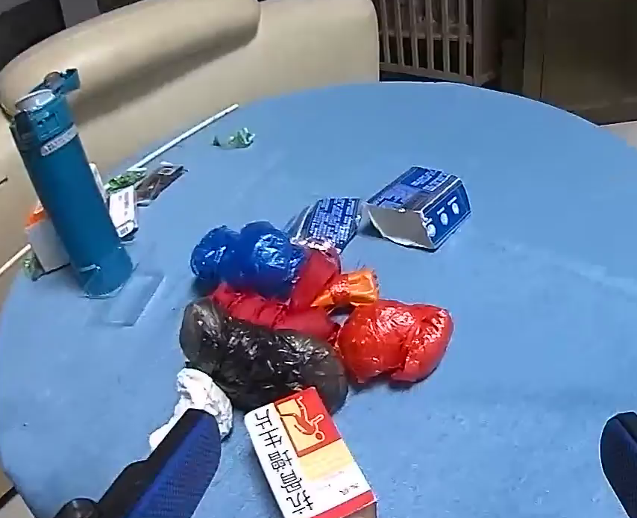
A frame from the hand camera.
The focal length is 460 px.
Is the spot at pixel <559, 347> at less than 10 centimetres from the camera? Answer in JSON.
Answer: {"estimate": false}
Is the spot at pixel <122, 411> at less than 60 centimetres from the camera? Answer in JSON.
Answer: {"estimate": true}
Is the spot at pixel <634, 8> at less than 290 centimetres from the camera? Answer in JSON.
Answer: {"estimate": true}
